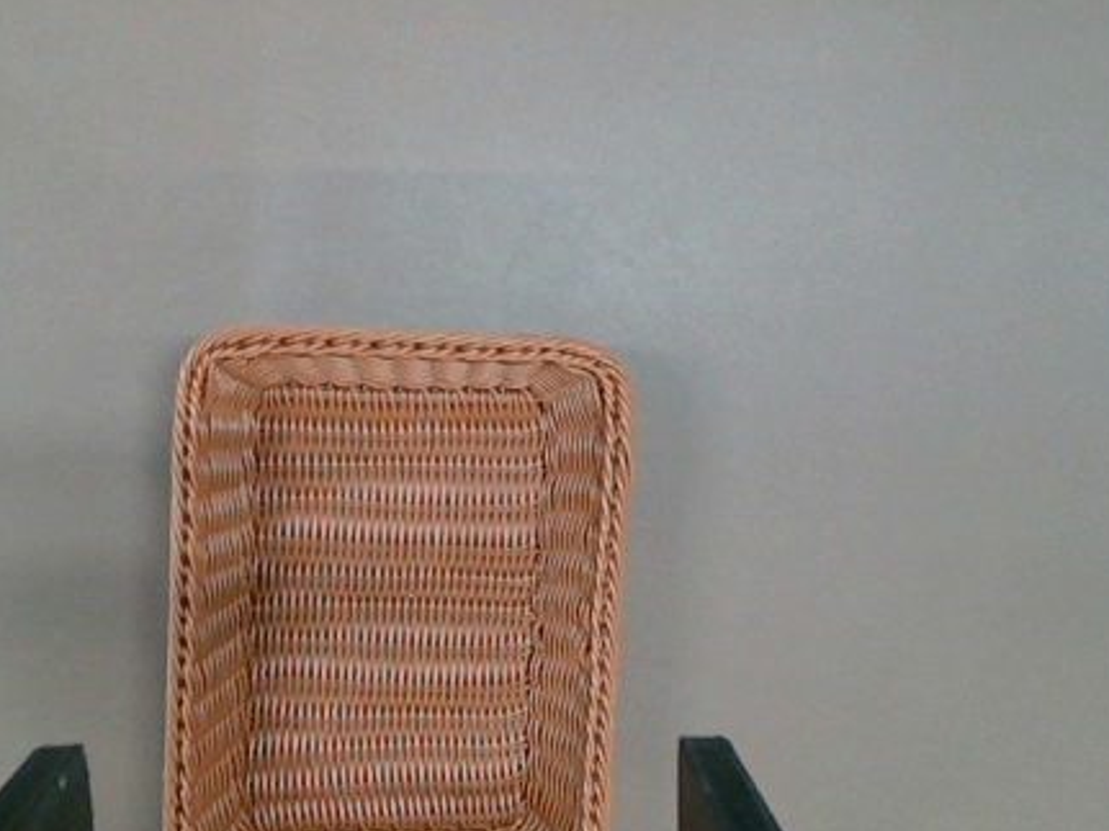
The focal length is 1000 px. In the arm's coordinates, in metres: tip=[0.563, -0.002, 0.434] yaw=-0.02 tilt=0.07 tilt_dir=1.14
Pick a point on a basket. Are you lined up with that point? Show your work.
Basket: at (394, 636)
Spot straight below the gripper: (407, 456)
Offset right in the image ≈ -0.010 m
Offset up in the image ≈ -0.110 m
Image right, in the arm's axes = (cos(yaw), sin(yaw)) = (cos(-0.02), sin(-0.02)) = (1.000, -0.020)
Image up, in the arm's axes = (-sin(yaw), cos(yaw)) = (0.020, 1.000)
Move = offset right × image right + offset up × image up = -0.010 × (1.000, -0.020) + (-0.110) × (0.020, 1.000) = (-0.012, -0.110) m
Target = tip + move = (0.563, -0.002) + (-0.012, -0.110) = (0.551, -0.112) m
Distance to move = √((-0.012)² + (-0.110)²) = 0.111 m
Lined up (within 0.02 m)? 0.111 ≥ 0.02, so no
